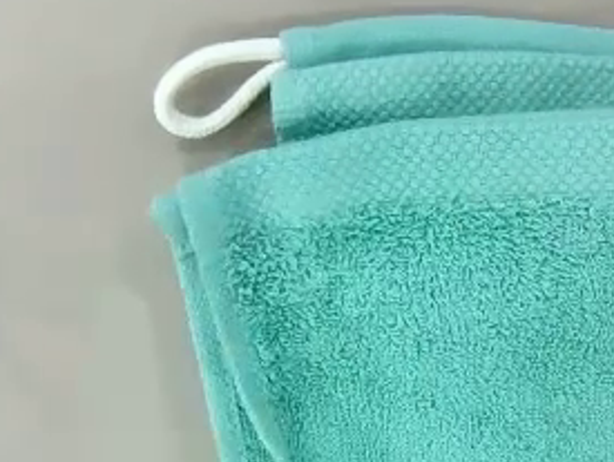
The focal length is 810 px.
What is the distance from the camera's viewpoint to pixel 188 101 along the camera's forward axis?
0.20 meters

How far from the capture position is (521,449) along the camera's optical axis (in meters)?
0.17

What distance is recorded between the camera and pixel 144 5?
18.8cm

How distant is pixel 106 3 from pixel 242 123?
0.05 metres

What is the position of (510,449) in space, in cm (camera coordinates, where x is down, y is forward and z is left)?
(4.9, 17.4, -4.6)

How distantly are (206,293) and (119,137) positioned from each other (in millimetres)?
50

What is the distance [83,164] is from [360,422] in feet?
0.31

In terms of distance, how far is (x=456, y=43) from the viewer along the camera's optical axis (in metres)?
0.18

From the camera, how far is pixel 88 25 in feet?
0.63

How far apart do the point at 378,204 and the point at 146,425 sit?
0.339ft

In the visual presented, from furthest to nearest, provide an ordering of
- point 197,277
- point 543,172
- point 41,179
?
point 41,179 > point 197,277 > point 543,172

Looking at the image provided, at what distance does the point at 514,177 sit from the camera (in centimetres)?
15.7

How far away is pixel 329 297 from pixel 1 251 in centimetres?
9.8

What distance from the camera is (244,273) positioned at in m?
0.17

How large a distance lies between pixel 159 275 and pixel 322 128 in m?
0.06

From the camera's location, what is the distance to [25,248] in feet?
0.69

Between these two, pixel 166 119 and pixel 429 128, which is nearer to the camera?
pixel 429 128

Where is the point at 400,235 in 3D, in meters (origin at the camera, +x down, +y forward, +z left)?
(0.001, 0.162, -0.019)

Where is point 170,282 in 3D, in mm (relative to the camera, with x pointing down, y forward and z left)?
(13, 209, 36)

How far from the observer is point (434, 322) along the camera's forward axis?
0.545ft

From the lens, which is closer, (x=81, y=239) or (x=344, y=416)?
(x=344, y=416)

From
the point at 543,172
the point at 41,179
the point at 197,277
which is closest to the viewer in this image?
the point at 543,172
